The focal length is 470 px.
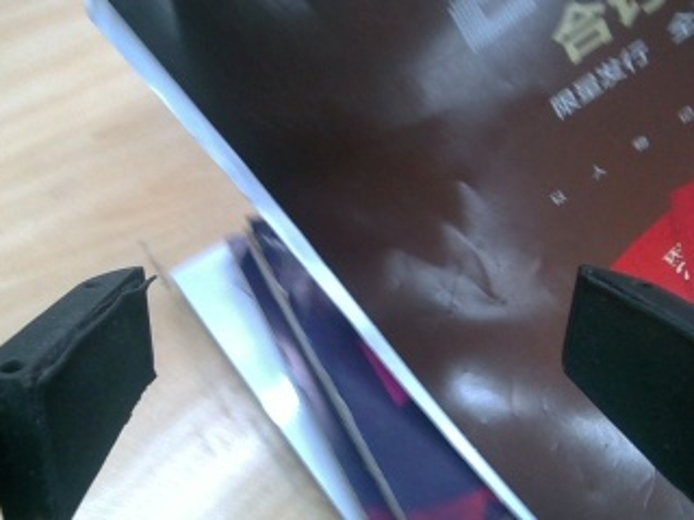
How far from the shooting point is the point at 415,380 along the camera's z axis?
14.8 centimetres

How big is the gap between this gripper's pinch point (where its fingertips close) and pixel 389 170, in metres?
0.04

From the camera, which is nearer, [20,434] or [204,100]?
[20,434]

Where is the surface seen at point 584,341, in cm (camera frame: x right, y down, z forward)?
(4.6, 1.6, 9.5)

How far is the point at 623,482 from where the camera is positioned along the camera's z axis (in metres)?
0.15

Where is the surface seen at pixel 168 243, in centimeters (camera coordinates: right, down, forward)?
(-8.5, -0.8, 21.6)

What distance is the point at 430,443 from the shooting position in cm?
14.8

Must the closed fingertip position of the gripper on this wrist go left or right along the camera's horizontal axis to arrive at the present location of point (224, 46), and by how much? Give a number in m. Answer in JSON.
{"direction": "left", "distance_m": 0.031}

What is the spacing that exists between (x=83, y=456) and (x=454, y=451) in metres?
0.11

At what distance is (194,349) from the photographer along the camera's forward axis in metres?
0.19

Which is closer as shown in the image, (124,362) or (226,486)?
(124,362)

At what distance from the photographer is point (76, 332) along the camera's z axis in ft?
0.22

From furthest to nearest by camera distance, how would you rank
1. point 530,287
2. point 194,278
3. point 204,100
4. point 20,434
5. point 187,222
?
point 187,222 → point 194,278 → point 530,287 → point 204,100 → point 20,434

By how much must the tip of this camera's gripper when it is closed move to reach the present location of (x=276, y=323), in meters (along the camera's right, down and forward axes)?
(-0.026, 0.016, 0.056)

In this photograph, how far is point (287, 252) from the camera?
0.17 metres

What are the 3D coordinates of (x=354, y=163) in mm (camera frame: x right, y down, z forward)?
(2, -27, 135)

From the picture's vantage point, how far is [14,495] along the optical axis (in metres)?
0.06

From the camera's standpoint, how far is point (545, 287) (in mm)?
155

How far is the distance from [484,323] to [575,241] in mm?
40

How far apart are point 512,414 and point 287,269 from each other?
88 mm

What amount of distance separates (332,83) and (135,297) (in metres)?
0.08

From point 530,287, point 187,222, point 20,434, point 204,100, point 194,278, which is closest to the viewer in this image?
point 20,434

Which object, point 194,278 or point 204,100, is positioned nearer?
point 204,100

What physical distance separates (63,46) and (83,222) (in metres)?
0.15

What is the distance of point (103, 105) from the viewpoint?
26.0cm

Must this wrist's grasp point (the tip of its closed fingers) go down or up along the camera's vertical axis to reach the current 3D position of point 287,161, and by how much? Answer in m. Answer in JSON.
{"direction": "up", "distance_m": 0.035}
